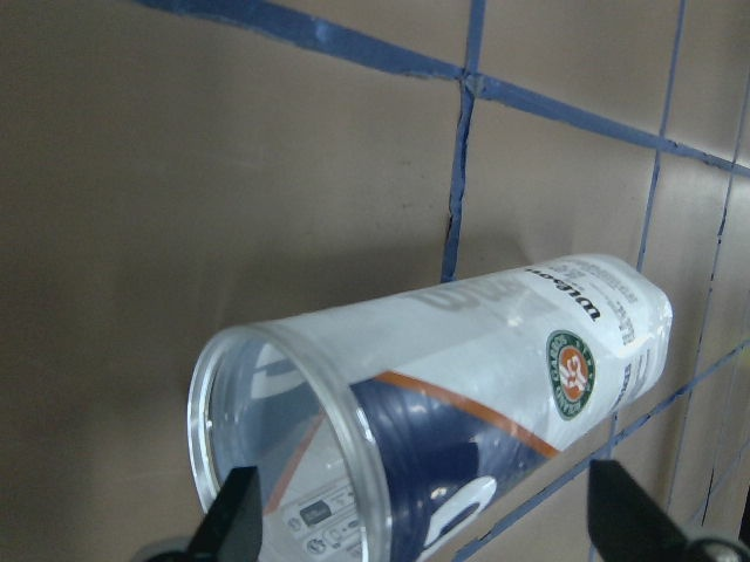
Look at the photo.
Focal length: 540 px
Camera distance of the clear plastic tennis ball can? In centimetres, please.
11.9 centimeters
